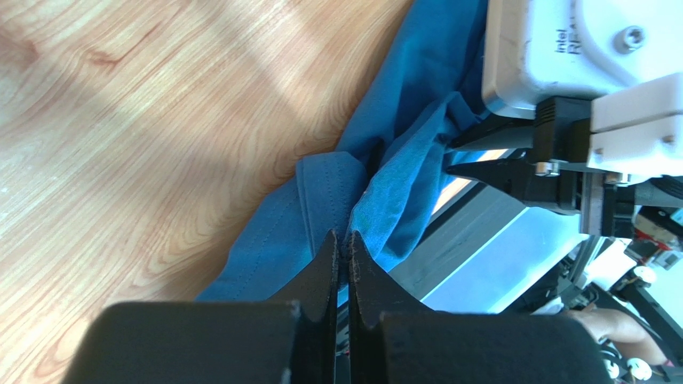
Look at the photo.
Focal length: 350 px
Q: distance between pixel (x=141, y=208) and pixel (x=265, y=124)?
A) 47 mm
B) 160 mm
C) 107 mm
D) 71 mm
D

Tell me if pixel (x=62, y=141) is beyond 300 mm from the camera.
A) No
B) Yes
A

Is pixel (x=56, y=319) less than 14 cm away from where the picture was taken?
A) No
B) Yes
A

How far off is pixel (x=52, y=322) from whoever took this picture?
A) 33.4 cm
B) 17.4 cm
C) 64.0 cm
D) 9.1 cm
B

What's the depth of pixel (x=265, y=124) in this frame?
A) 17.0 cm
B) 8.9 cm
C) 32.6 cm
A

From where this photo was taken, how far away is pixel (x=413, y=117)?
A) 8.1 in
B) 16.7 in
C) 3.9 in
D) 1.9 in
A

